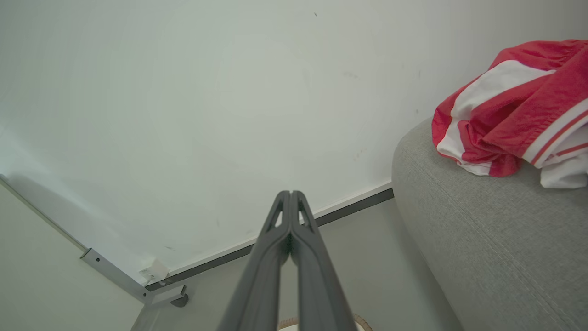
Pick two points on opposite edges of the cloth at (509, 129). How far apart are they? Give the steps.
True span ≈ 12.4 cm
Opposite edges: (509, 48), (509, 174)
Apparent span = 174 - 48 = 126 px
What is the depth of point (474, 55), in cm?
54.0
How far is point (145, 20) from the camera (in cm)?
51.8
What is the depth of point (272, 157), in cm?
70.3
